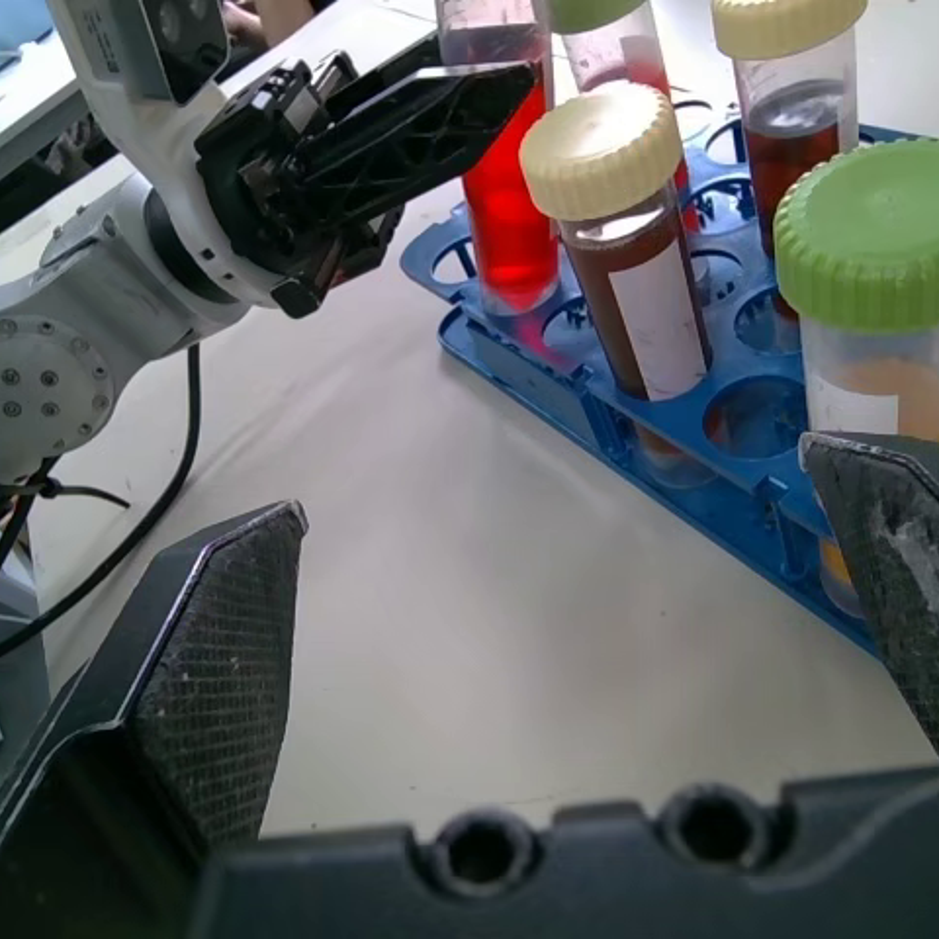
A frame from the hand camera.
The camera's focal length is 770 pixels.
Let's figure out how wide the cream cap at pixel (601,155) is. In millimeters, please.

34 mm

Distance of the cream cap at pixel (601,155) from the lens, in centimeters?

16.0 cm

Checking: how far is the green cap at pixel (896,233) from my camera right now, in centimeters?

12.0 cm

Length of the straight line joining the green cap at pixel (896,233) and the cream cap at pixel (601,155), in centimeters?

6.4 cm

